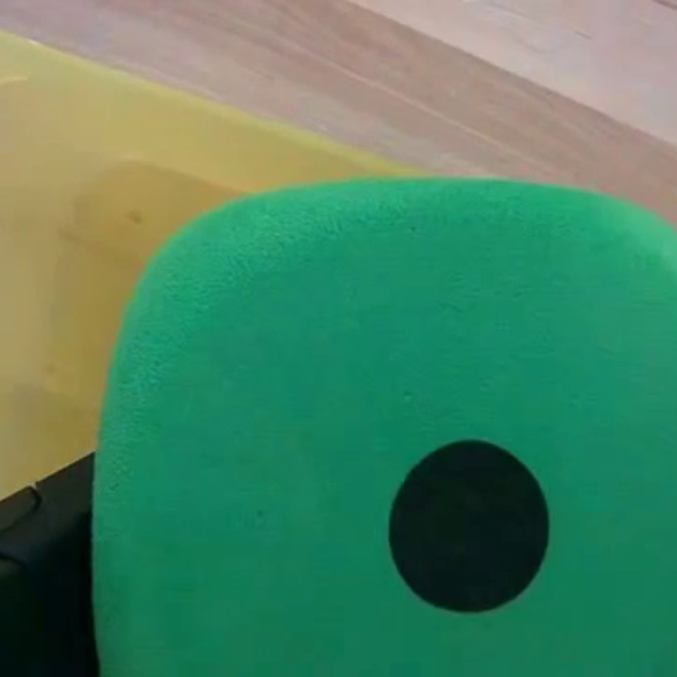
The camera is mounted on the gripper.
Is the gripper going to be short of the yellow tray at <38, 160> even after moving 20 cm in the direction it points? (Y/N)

N

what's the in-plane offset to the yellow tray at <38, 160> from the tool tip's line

left 10.4 cm, up 4.1 cm

